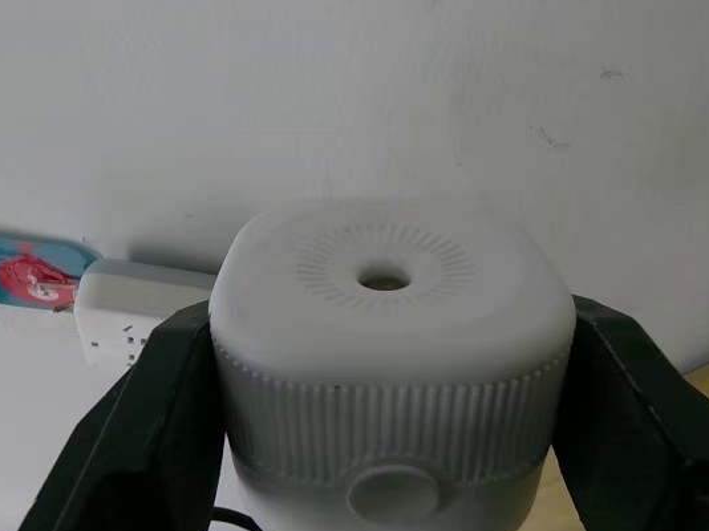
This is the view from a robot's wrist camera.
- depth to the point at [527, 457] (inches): 3.0
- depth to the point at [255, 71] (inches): 7.4
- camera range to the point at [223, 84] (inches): 7.5
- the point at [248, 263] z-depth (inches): 3.3
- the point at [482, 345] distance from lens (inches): 2.7
